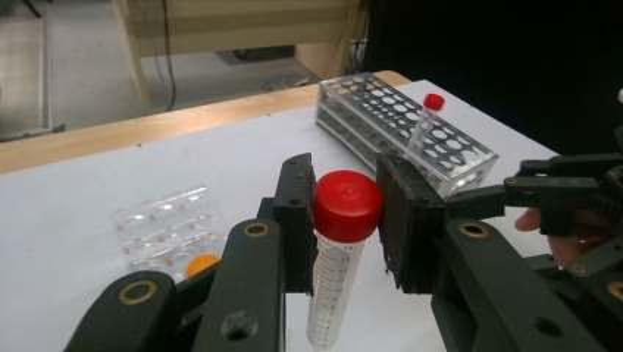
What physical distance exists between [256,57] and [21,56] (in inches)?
58.21

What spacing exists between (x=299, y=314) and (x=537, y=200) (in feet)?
0.678

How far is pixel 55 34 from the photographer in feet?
7.632

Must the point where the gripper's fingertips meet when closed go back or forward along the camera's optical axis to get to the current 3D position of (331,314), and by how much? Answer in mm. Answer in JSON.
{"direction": "forward", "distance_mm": 30}

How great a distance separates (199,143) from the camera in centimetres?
45.0

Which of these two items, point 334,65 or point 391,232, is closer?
point 391,232

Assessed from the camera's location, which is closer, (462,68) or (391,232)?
(391,232)

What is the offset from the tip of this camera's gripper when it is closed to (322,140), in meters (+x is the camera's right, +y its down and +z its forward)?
(0.009, -0.061, 0.380)

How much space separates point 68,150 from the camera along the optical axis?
1.432 ft

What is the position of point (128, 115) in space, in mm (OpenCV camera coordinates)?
(-952, -317, 1663)

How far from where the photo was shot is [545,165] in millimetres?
237

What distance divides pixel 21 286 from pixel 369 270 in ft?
1.032

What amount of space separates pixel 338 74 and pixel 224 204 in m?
1.772

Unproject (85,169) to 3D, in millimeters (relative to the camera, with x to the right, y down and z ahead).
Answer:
(-273, -7, 385)

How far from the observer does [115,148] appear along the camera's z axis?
0.448 meters

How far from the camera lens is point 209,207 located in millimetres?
275

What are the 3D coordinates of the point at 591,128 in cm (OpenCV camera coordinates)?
(79.7, -13.3, 89.4)

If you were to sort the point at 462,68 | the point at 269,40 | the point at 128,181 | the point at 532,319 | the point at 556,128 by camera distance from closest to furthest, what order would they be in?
the point at 532,319, the point at 128,181, the point at 556,128, the point at 462,68, the point at 269,40

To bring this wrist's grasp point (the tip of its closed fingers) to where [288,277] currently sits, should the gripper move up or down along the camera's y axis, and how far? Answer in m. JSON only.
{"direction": "down", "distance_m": 0.020}

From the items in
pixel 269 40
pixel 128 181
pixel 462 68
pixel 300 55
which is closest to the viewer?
pixel 128 181

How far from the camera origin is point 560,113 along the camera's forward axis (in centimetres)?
94.7

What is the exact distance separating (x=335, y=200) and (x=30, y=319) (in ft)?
0.997

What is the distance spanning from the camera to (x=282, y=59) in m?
2.394

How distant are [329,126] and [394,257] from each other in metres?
0.418

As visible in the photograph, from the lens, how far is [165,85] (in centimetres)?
186.9

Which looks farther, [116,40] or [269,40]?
[116,40]

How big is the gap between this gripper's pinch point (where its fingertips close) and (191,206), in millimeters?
197
